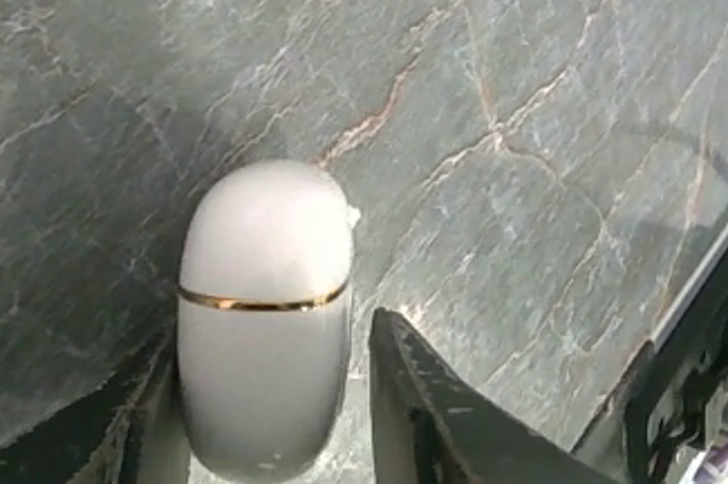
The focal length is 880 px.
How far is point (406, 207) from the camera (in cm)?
19.4
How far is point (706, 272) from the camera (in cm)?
36.4
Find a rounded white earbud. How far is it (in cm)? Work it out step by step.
Location: (265, 301)
Opposite edges: (258, 483), (270, 163)
Apparent size = sqrt((270 - 258)^2 + (483 - 163)^2) = 320 px
Actual size: about 4.8 cm
Distance = focal length * actual size / apparent size = 880 * 4.8 / 320 = 13.2 cm
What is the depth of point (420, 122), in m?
0.190
